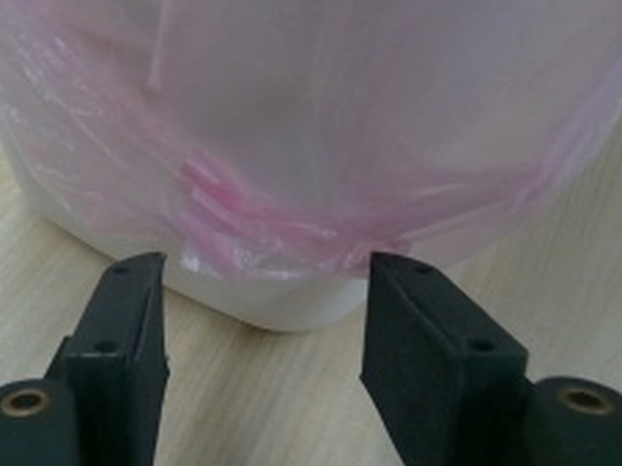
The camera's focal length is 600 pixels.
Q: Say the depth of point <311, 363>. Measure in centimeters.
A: It's about 14.9cm away.
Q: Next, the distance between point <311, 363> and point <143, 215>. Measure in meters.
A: Close to 0.060m.
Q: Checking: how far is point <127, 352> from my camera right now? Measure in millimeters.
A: Around 71mm.
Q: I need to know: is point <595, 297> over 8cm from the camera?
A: Yes.
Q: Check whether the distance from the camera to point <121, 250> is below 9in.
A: Yes.
